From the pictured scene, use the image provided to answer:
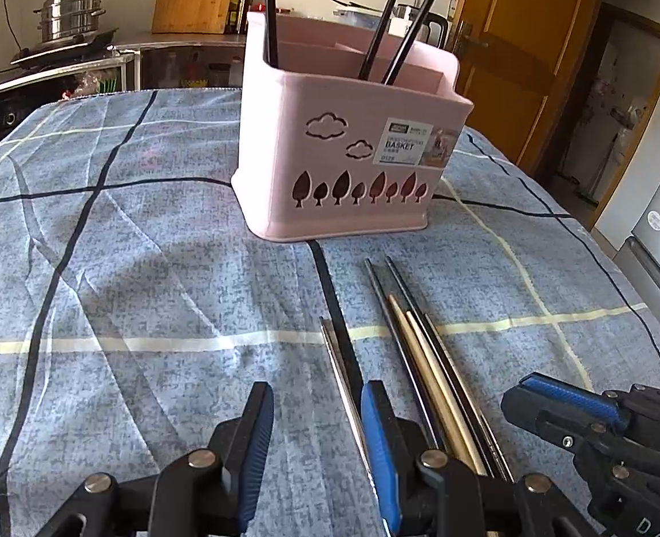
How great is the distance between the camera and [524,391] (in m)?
0.130

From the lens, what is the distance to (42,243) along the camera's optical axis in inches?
6.94

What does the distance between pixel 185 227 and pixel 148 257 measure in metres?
0.037

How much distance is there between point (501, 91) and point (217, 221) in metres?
1.594

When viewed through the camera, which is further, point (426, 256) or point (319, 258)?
point (426, 256)

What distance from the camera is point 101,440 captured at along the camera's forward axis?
0.107m

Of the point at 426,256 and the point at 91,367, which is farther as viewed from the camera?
the point at 426,256

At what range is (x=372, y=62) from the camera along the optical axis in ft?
0.671

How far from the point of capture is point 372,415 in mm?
97

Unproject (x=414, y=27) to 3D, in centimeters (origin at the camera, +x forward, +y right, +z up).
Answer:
(17.6, 5.3, 15.0)

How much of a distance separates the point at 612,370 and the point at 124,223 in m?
0.376

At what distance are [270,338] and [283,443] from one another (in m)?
0.053

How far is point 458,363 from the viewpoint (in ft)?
0.589

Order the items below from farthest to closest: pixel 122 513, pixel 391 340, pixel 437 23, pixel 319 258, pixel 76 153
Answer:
1. pixel 437 23
2. pixel 76 153
3. pixel 319 258
4. pixel 391 340
5. pixel 122 513

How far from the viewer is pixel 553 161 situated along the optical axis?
2.711 metres

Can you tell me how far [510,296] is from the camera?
0.233 metres

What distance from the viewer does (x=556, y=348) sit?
203 mm

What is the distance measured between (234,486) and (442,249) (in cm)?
22.7

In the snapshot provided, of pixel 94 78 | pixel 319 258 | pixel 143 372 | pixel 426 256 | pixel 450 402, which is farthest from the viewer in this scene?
pixel 94 78

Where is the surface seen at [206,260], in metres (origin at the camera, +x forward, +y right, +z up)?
(0.195, -0.071, 0.005)

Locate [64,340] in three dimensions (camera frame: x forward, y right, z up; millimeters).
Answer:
(135, -130, -32)

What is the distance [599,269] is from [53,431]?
1.537ft

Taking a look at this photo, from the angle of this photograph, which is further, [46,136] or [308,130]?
[46,136]
